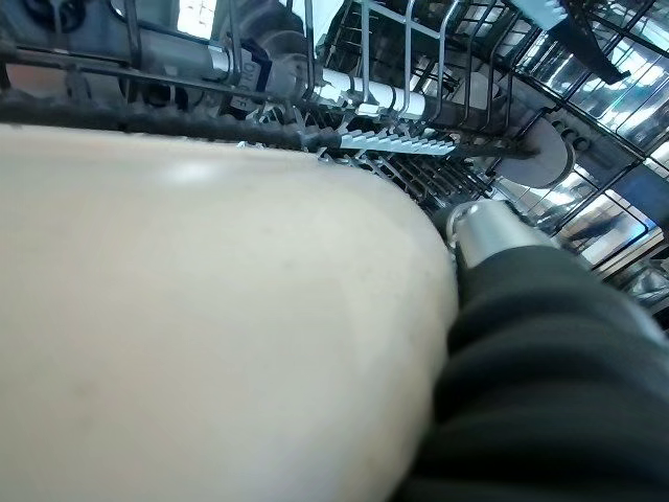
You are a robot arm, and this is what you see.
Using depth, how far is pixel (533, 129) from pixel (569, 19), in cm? ~17.3 centimetres
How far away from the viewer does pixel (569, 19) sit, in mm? ~186 millimetres
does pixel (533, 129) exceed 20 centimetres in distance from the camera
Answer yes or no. Yes
